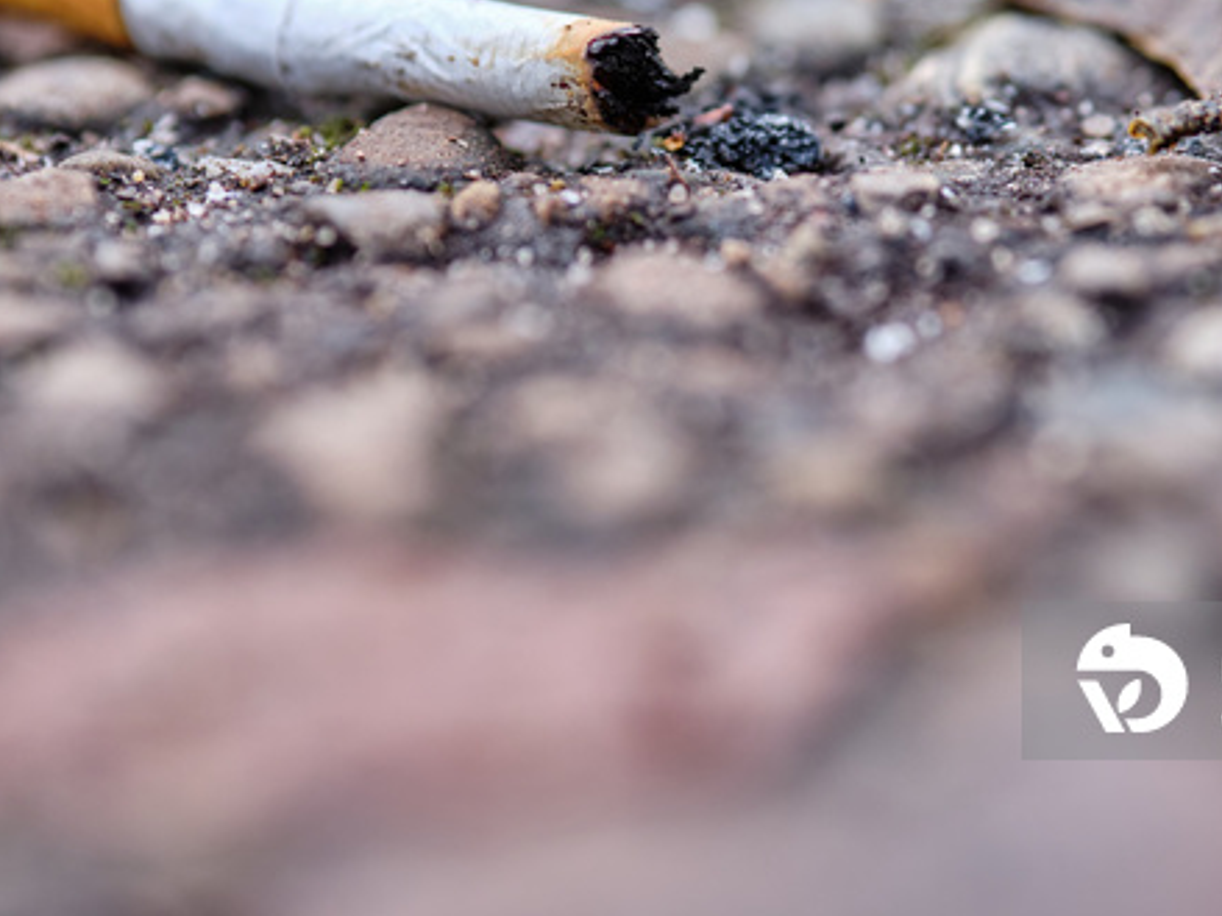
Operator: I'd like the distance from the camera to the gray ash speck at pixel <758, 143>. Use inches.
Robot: Roughly 5.6 in from the viewpoint.
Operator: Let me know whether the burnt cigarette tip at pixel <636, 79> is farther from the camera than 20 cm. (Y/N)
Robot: N.
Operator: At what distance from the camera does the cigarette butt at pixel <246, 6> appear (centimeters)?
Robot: Maybe 15.2 cm.
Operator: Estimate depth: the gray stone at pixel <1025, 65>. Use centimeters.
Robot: Somewhere near 15.4 cm.
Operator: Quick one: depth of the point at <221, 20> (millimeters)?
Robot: About 154 mm from the camera.
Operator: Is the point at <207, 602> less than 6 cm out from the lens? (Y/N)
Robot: N.
